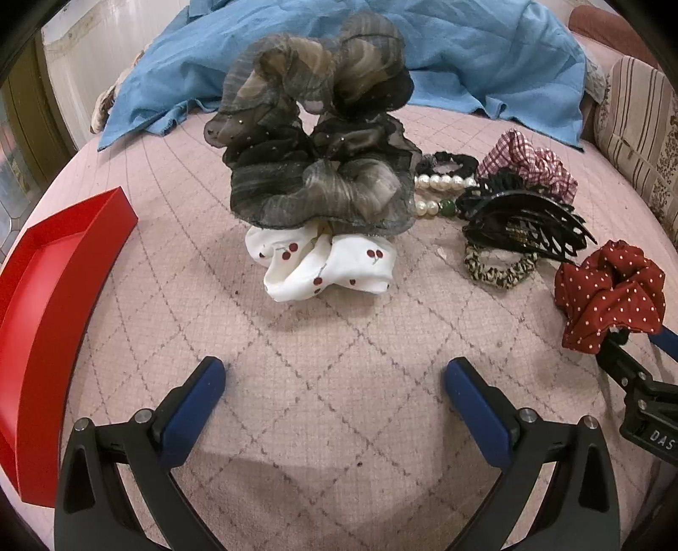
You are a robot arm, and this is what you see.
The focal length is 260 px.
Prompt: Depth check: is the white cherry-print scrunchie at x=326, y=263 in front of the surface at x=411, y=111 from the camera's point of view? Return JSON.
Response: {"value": true}

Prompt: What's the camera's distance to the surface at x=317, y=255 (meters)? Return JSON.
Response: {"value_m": 0.101}

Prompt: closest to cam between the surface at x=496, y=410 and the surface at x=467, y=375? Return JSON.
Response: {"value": "surface at x=496, y=410"}

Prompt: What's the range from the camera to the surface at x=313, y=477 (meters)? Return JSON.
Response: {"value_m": 0.078}

